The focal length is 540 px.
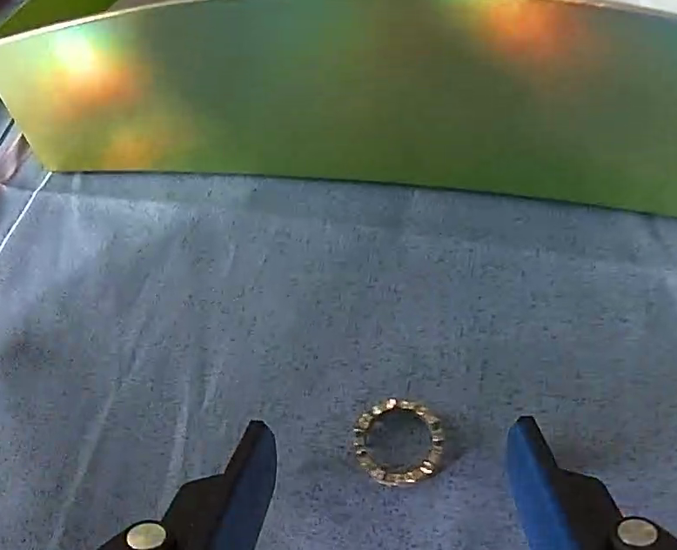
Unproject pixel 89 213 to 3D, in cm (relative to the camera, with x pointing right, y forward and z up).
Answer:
(-10.1, 20.0, 2.5)

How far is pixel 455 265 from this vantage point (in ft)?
0.51

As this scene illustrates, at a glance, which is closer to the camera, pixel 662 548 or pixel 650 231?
pixel 662 548

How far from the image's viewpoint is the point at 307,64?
0.14 metres

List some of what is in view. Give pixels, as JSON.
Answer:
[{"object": "studded silver ring", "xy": [400, 444]}]

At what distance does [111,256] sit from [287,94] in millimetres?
86

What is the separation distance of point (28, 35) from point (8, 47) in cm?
1.5

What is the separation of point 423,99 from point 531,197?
0.168 ft

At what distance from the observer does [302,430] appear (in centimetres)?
13.5

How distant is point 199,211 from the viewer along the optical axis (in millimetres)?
187

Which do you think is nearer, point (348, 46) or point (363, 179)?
point (348, 46)

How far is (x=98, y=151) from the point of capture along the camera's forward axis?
199 mm

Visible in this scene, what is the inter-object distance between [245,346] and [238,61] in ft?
0.27

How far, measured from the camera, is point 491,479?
0.12m

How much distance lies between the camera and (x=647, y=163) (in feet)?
0.45

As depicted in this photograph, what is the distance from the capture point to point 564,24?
112 mm

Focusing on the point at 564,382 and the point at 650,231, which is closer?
the point at 564,382

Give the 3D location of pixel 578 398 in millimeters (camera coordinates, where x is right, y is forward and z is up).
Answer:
(61, 126, -32)
